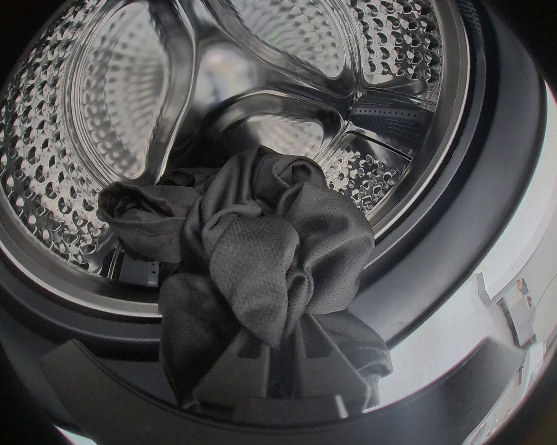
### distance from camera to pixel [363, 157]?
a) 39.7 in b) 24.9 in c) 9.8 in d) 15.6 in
c) 9.8 in

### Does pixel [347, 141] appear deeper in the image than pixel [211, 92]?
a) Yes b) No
a) Yes

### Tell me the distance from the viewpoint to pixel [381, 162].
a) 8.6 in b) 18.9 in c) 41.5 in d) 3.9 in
a) 8.6 in

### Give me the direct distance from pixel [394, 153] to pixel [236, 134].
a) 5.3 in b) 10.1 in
b) 10.1 in

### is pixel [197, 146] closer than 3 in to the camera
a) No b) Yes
a) No

